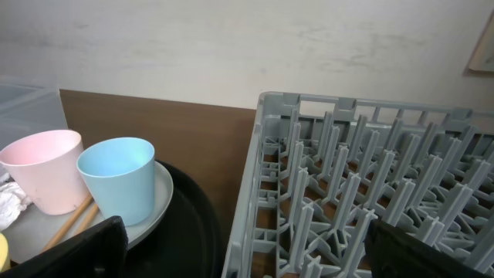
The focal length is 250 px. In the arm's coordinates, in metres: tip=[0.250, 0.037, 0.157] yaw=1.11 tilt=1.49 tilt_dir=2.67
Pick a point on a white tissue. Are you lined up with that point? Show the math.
White tissue: pixel (16, 201)
Where the gripper would land if lowered vertically: below the image
Gap right in the image ≈ -0.256 m
Gap up in the image ≈ 0.144 m
Image right, in the arm's axes = (cos(yaw), sin(yaw)) = (cos(1.11), sin(1.11)) = (0.445, 0.896)
Image up, in the arm's axes = (-sin(yaw), cos(yaw)) = (-0.896, 0.445)
Move = gap right * image right + gap up * image up = -0.256 * (0.445, 0.896) + 0.144 * (-0.896, 0.445) = (-0.243, -0.165) m
Goal = tip + move = (0.250, 0.037) + (-0.243, -0.165) = (0.007, -0.128) m
Distance to move = sqrt((-0.243)^2 + (-0.165)^2) = 0.294 m
Lined up (within 0.02 m)? 0.294 >= 0.02, so no
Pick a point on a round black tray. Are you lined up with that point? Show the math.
Round black tray: pixel (179, 251)
Where the gripper would land if lowered vertically: below the image
Gap right in the image ≈ -0.065 m
Gap up in the image ≈ 0.109 m
Image right, in the arm's axes = (cos(yaw), sin(yaw)) = (cos(1.11), sin(1.11)) = (0.445, 0.896)
Image up, in the arm's axes = (-sin(yaw), cos(yaw)) = (-0.896, 0.445)
Move = gap right * image right + gap up * image up = -0.065 * (0.445, 0.896) + 0.109 * (-0.896, 0.445) = (-0.127, -0.010) m
Goal = tip + move = (0.250, 0.037) + (-0.127, -0.010) = (0.123, 0.027) m
Distance to move = sqrt((-0.127)^2 + (-0.010)^2) = 0.127 m
Lined up (within 0.02 m)? 0.127 >= 0.02, so no
